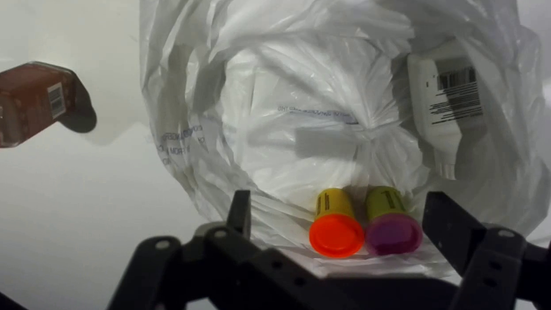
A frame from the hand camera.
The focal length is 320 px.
> Looking at this photo, what's the depth of the spot at pixel (x=133, y=272) in cm? Tell me briefly.
I'd estimate 9.4 centimeters.
> Judging by depth only, is the spot at pixel (x=283, y=230) nearer to the viewer than the spot at pixel (x=378, y=223)?
No
> What's the range from the camera to the spot at pixel (x=182, y=262) in cm? Tell me briefly.
It's 10.7 centimeters away.
> From where this photo was taken, how far away is the spot at pixel (x=5, y=171) in cm? Tell me briefly.
39.0 centimeters or so.
> Determine the additional camera distance of the spot at pixel (x=55, y=301) over the spot at pixel (x=193, y=171). Measure in cm. Tell me briefly.
25.9 centimeters behind.
> Distance from the spot at pixel (x=182, y=262) to the spot at pixel (x=283, y=230) in cm? Tell me briefly.
Roughly 25.4 centimeters.
